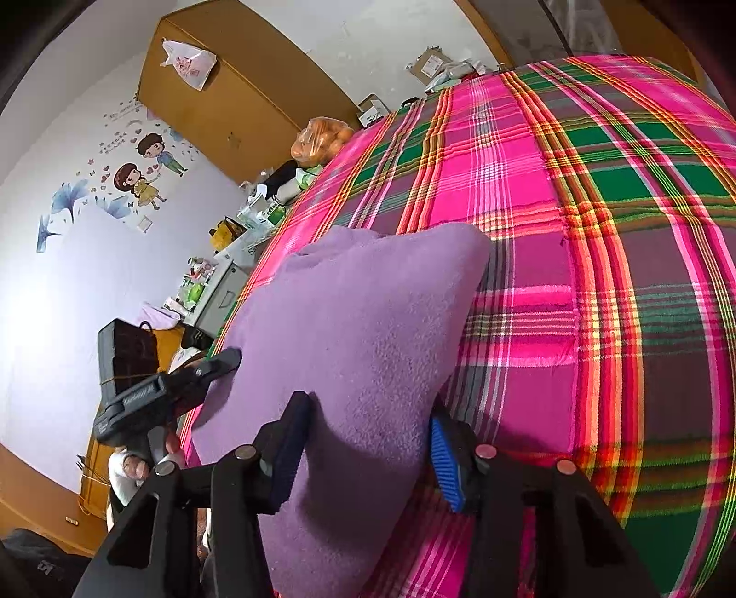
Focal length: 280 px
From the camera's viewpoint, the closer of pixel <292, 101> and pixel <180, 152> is pixel <292, 101>.
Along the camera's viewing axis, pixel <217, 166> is one hundred fifty-eight centimetres out.
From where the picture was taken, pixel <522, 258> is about thirteen centimetres away.
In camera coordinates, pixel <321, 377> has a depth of twelve centimetres.
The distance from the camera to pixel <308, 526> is nine centimetres.
